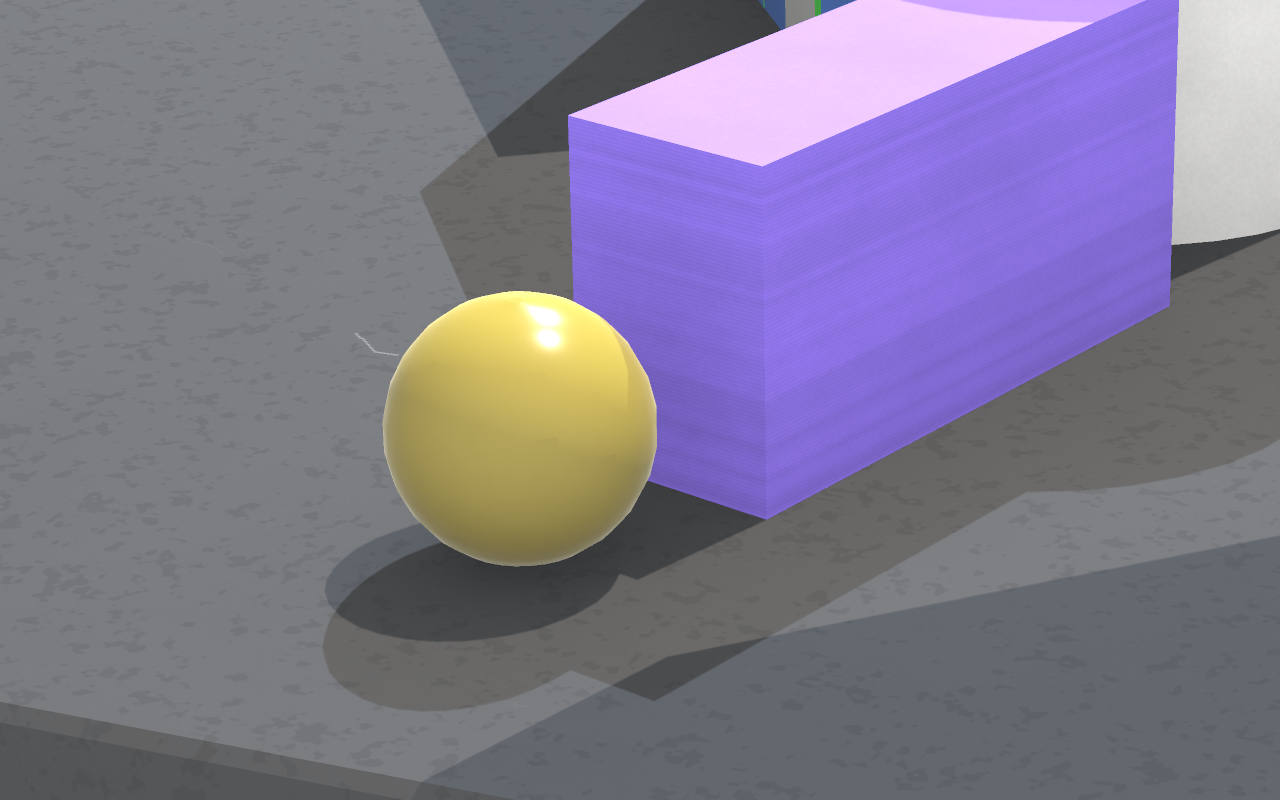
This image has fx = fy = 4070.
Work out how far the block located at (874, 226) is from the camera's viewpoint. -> around 24.0 inches
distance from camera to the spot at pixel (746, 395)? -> around 23.6 inches
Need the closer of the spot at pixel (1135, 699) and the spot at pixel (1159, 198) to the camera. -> the spot at pixel (1135, 699)
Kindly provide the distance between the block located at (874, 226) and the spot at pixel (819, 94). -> around 0.9 inches
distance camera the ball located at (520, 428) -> around 22.4 inches
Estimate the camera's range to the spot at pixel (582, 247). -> around 24.1 inches
